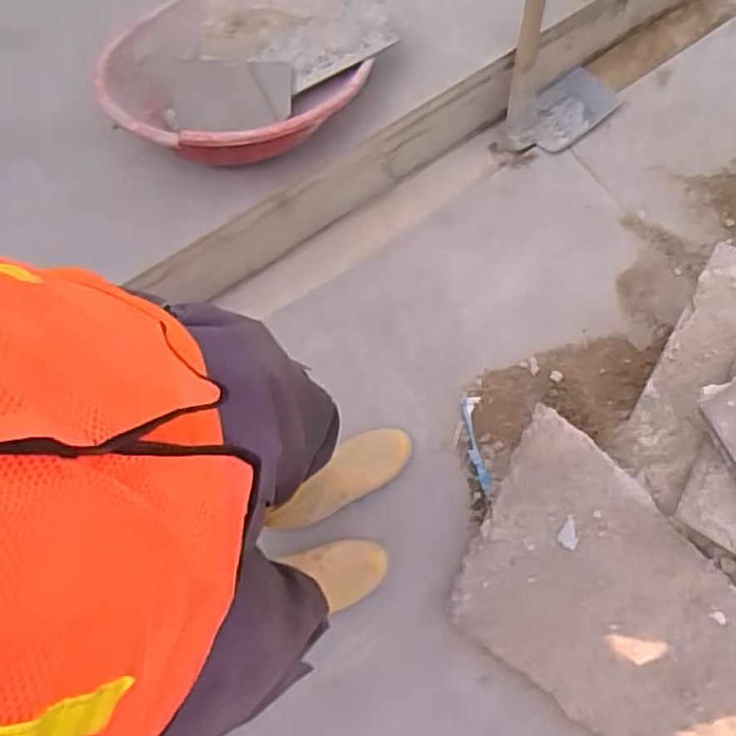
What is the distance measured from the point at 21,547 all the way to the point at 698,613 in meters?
0.94

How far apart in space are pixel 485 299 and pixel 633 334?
0.31 meters

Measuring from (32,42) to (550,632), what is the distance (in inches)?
60.36

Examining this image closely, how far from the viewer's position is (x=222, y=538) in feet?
1.51

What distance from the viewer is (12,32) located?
58.12 inches

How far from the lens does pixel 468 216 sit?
137.6 centimetres

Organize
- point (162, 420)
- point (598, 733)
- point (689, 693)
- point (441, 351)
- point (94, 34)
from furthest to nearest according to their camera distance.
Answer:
point (94, 34) → point (441, 351) → point (598, 733) → point (689, 693) → point (162, 420)

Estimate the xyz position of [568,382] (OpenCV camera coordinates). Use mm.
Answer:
(390, 23, 1240)

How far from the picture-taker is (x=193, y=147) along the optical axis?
110.8 centimetres

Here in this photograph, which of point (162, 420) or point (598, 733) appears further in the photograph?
point (598, 733)

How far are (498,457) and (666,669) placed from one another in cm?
41.4

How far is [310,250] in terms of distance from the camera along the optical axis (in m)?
1.49

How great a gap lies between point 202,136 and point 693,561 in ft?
3.32

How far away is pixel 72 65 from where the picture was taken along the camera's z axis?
143.8 cm

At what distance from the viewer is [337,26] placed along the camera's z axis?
120.9 centimetres

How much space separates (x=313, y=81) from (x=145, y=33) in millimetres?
334

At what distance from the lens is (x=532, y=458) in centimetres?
108.9

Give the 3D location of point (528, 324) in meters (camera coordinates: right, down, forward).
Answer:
(0.334, -0.093, 1.319)

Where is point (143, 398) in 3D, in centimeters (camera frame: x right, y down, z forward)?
(-11.7, 1.1, 41.4)

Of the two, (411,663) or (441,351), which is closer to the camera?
(411,663)

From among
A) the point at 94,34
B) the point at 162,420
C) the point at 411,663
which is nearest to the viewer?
the point at 162,420

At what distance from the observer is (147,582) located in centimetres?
39.9

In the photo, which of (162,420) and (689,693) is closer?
(162,420)
